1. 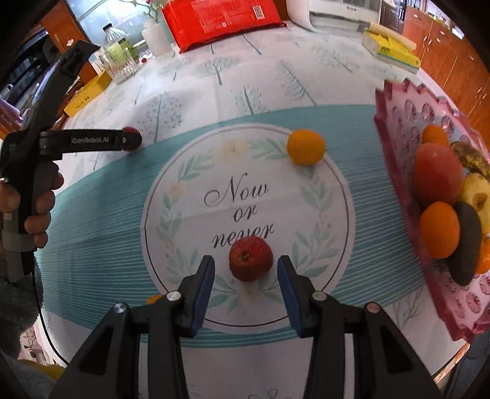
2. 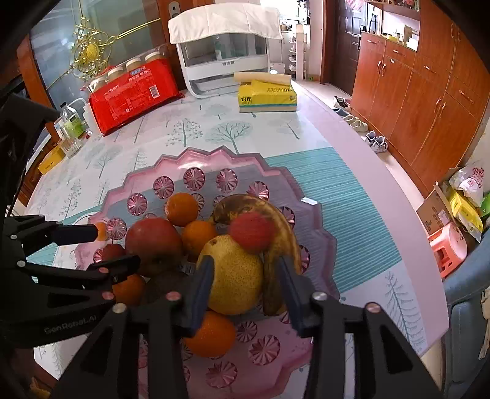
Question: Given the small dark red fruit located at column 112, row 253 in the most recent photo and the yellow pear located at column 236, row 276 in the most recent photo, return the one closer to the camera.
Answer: the yellow pear

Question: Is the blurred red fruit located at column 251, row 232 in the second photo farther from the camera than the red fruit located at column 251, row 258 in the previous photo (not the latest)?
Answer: yes

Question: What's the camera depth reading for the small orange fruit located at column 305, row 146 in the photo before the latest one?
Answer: around 144 mm

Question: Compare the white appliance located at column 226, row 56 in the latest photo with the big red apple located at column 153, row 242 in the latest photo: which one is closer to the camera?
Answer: the big red apple

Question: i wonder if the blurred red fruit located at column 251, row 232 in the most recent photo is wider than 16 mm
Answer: yes

